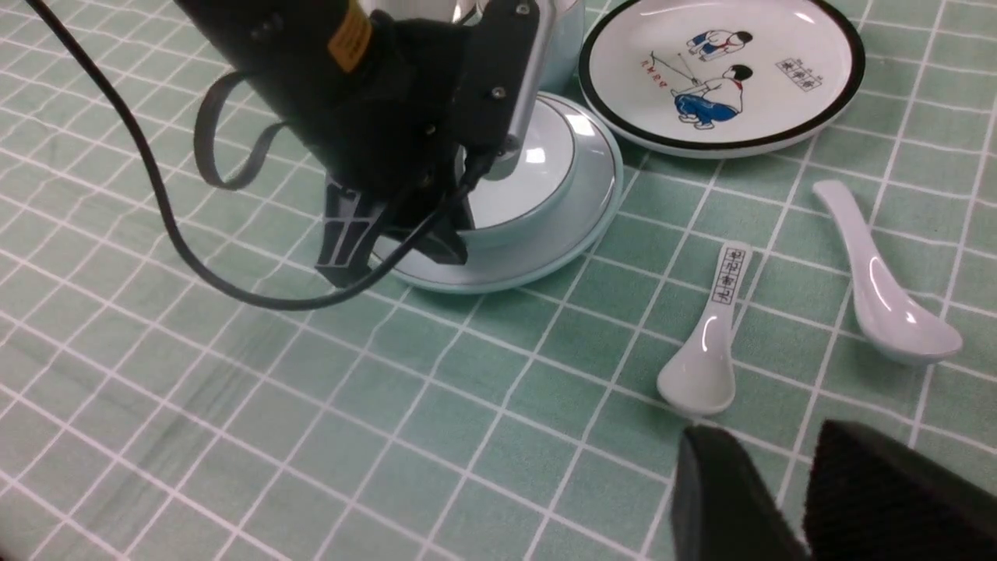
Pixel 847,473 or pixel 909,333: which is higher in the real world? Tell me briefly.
It's pixel 847,473.
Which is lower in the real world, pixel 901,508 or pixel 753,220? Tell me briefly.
Pixel 753,220 is lower.
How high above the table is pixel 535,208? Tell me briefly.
It's 5.0 centimetres up.
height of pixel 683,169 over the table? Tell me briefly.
It's 0.0 centimetres up.
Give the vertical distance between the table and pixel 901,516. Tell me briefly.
Its height is 25.0 centimetres.
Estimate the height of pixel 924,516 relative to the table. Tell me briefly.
Its height is 25.4 centimetres.
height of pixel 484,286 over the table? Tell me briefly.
It's 1.9 centimetres up.
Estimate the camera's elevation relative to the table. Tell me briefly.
It's 35.0 centimetres up.
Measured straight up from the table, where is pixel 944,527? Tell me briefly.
Its height is 25.7 centimetres.
